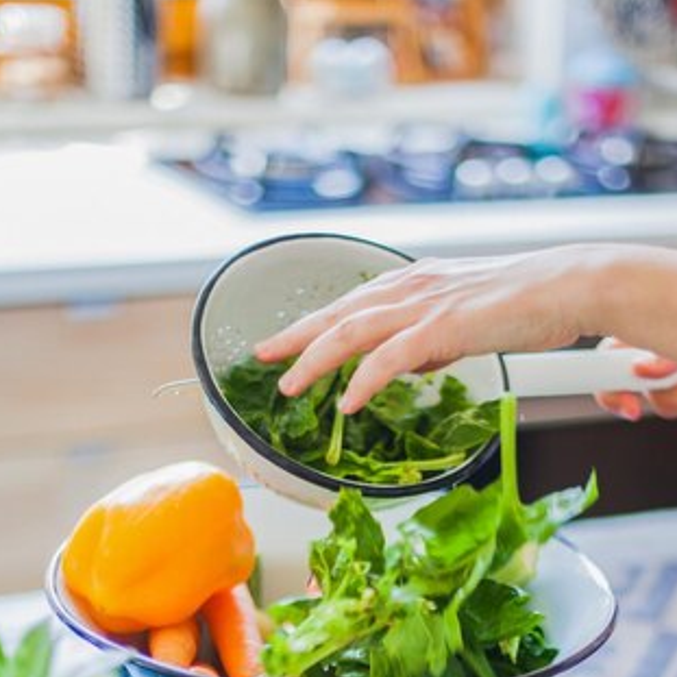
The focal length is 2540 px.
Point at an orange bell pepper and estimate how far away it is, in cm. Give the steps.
Location: (159, 547)
Opposite edges: (77, 597), (240, 499)
Size in the image = sqrt((240 - 77)^2 + (597 - 499)^2) = 190 px
Actual size ≈ 9.4 cm
Depth = focal length * actual size / size in the image = 2540 * 9.4 / 190 = 125.7 cm
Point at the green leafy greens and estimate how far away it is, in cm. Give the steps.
Location: (425, 591)
Opposite edges: (268, 673), (595, 495)
Size in the image = sqrt((595 - 268)^2 + (673 - 495)^2) = 372 px
Actual size ≈ 17.9 cm
Depth = focal length * actual size / size in the image = 2540 * 17.9 / 372 = 122.2 cm
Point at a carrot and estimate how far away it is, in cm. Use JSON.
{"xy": [236, 632], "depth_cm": 129.3}
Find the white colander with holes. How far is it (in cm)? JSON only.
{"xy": [314, 286], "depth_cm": 141.2}
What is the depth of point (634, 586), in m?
1.596
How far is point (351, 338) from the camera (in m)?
1.286
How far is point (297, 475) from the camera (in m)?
1.314
